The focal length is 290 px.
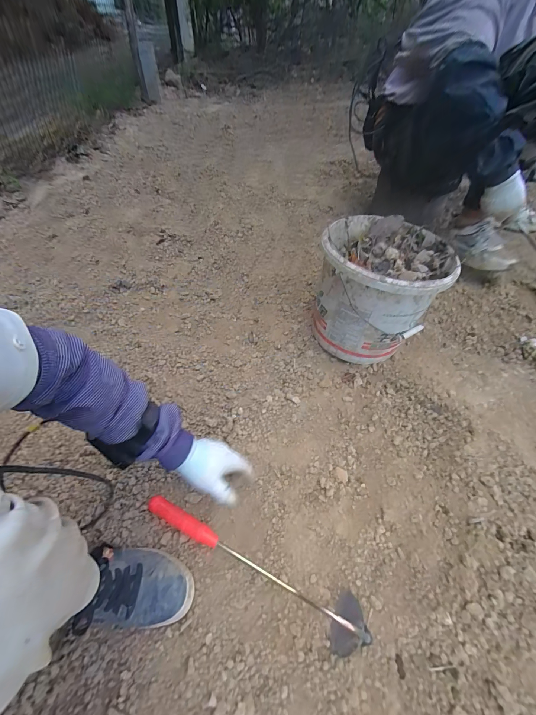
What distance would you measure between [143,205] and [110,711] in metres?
1.491

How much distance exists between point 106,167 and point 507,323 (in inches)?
76.26

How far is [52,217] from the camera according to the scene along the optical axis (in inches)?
45.73

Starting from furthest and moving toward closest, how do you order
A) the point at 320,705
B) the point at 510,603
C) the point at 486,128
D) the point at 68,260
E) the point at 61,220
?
the point at 61,220 > the point at 68,260 > the point at 486,128 > the point at 510,603 > the point at 320,705

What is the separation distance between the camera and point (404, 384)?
2.131ft

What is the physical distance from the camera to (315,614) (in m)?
0.413

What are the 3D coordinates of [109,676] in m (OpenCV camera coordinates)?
(-0.211, 0.424, 0.385)

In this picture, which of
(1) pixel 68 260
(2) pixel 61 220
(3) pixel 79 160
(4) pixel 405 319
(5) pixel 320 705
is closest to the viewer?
(5) pixel 320 705

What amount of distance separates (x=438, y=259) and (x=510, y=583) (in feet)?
1.781

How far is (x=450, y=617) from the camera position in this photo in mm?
400

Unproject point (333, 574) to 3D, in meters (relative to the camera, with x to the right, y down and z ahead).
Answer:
(0.100, 0.333, 0.444)

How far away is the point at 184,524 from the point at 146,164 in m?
1.860

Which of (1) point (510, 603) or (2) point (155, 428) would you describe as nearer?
(2) point (155, 428)

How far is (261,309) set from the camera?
0.820 meters

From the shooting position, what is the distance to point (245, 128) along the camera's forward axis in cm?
215.4

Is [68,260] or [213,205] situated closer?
[68,260]

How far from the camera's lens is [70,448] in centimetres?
58.3

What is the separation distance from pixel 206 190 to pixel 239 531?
138.6 centimetres

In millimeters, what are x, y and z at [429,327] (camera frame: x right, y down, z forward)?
(427, -78, 765)

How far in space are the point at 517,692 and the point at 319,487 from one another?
32.8 centimetres

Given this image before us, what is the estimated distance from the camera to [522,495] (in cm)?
50.1

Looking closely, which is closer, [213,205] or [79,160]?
[213,205]

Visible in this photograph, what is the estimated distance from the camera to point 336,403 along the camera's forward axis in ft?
2.084
